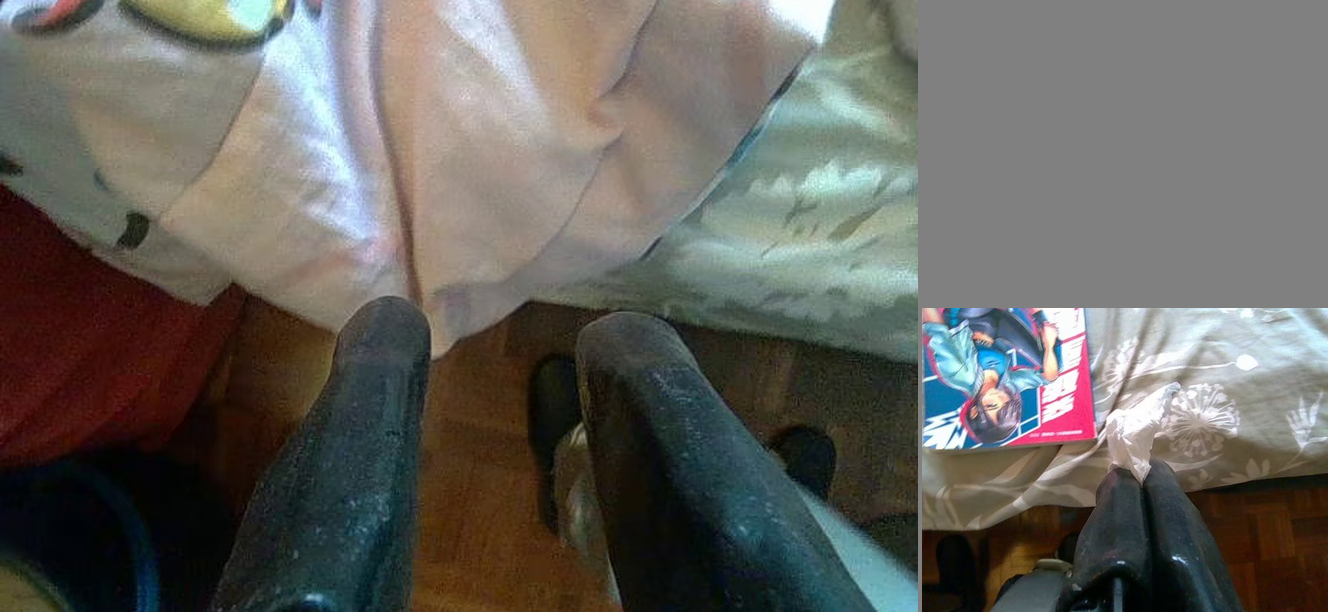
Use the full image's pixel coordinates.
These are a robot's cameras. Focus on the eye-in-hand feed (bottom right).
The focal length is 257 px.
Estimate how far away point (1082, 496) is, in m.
0.291
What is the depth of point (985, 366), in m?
0.234
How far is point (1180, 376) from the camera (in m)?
0.264
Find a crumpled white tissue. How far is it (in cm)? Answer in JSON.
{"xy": [1134, 435], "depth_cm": 8.6}
